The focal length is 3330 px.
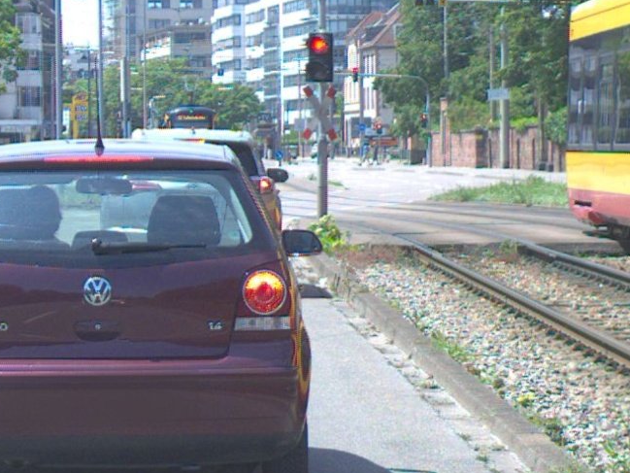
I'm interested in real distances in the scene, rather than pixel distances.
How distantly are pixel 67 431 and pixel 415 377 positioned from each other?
9.03 metres

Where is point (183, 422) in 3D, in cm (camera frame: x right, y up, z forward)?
(-47, -66, 1200)

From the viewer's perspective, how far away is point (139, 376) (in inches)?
473

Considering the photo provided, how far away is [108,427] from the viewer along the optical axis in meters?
12.0

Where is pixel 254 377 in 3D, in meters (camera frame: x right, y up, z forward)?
(-0.22, -0.51, 12.20)

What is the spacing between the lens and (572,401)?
1872cm

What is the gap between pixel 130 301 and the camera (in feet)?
39.7

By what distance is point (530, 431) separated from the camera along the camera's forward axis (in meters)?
16.5

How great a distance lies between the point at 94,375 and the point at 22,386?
270 millimetres

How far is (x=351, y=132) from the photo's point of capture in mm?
49791

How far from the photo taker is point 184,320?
12124mm

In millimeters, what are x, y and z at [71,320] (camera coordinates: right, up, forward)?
(-887, -301, 12100)

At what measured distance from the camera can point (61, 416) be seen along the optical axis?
1203 cm

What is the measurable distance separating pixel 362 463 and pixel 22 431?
338cm

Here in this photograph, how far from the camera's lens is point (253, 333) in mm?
12201
